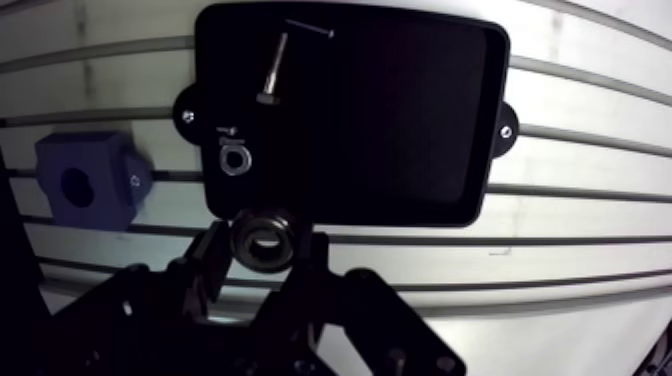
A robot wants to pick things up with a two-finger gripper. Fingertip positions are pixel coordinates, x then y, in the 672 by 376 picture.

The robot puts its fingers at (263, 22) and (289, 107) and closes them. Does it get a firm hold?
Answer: No

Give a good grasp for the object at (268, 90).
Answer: [[253, 62], [300, 69]]

